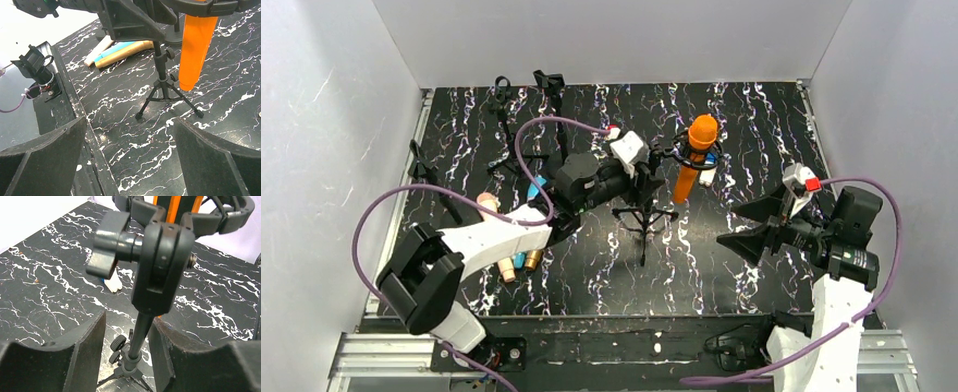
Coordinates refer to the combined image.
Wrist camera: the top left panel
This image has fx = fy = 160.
| measured depth of the small black tripod stand at (163, 87) | 13.9 inches |
| true distance the spot at (207, 36) to the spot at (78, 116) | 16.2 inches |
| the spot at (56, 107)/the spot at (207, 36) closer to camera | the spot at (207, 36) |
